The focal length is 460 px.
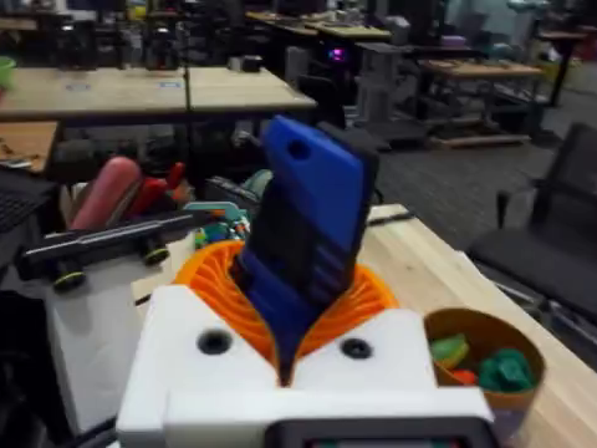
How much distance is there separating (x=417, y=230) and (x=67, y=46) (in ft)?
9.22

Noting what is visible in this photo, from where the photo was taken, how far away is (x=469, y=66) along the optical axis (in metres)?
4.16

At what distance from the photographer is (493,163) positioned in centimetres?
394.1

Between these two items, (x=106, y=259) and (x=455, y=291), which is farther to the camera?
(x=455, y=291)

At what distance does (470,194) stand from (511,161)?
3.373ft

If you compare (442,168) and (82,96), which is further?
(442,168)

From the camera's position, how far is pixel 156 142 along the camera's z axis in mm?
3272

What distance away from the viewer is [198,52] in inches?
185.53

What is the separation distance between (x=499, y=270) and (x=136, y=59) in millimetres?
2655

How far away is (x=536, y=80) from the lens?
4320 millimetres

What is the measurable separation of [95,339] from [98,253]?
0.186 feet

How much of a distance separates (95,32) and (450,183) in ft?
9.08

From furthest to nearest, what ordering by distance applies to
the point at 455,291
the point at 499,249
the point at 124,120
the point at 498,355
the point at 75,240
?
the point at 124,120, the point at 499,249, the point at 455,291, the point at 498,355, the point at 75,240

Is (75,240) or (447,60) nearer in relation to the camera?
(75,240)

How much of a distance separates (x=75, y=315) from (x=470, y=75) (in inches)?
164.23

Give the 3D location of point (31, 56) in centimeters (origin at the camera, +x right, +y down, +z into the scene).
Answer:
(-202.0, -126.9, 330.0)

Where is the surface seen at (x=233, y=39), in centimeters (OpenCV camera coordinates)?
(-69.9, -197.1, 478.1)

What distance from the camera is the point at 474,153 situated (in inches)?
163.23

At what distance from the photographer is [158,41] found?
2.85 metres

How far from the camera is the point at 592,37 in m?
5.08

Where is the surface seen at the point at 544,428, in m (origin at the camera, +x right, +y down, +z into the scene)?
(0.301, 0.252, 0.581)

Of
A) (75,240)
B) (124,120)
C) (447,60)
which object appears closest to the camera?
(75,240)

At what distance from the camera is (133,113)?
210.6 cm
